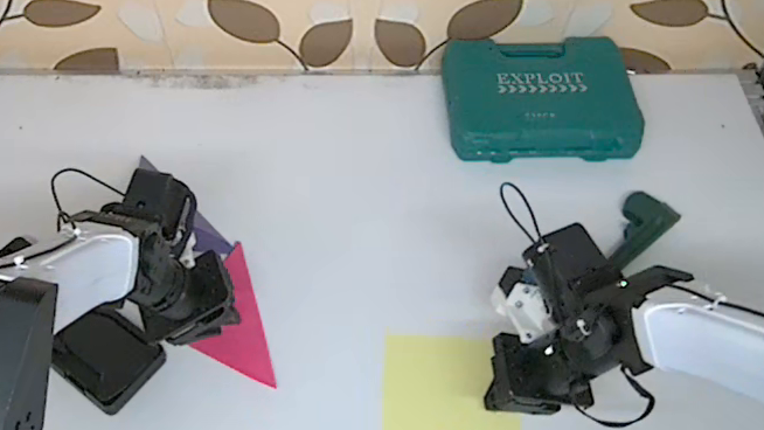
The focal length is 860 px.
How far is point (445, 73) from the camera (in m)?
1.19
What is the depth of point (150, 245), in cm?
74.3
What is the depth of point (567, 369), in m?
0.78
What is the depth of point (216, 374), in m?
0.95
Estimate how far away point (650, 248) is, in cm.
103.8
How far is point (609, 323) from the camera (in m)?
0.68
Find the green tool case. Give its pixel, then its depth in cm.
(541, 96), 113.8 cm
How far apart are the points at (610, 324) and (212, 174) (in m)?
0.69
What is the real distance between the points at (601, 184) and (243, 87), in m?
0.50
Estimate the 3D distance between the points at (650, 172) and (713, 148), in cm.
9.7
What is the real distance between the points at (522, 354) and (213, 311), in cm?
30.7
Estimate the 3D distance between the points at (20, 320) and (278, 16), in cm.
75.5
